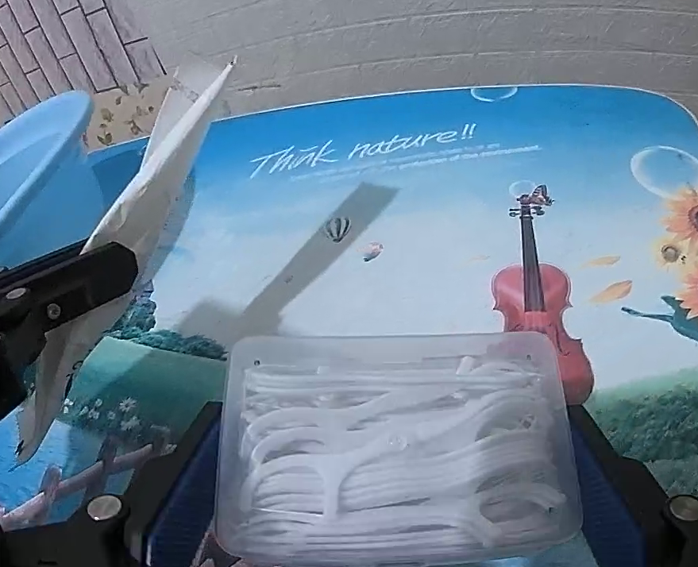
the point at x=573, y=418/the point at x=425, y=12 farther from lens - The point at x=425, y=12
the point at x=405, y=556/the point at x=25, y=485 farther from lens - The point at x=25, y=485
the point at x=472, y=275/the point at x=94, y=82 farther from lens - The point at x=94, y=82
the point at x=111, y=356 z-depth - 9.9 inches
distance the point at x=573, y=418 to the point at x=111, y=356 - 9.5 inches
Euclidean distance the point at x=425, y=12 to the point at x=405, y=556 - 29.8 inches
direct distance the point at x=25, y=485–the point at x=94, y=82 - 39.1 inches
